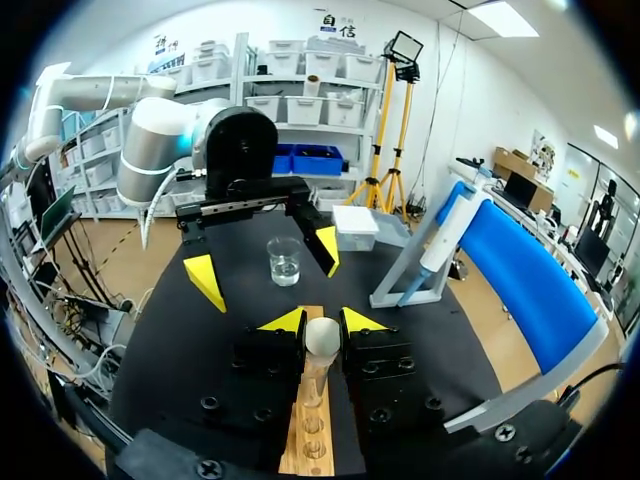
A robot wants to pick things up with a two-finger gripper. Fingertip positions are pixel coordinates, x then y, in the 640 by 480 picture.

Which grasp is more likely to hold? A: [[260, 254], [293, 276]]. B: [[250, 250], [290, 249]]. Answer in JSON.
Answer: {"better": "A", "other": "finger_hits_object"}

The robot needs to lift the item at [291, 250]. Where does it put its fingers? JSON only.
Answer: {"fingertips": [[263, 259], [305, 257]]}

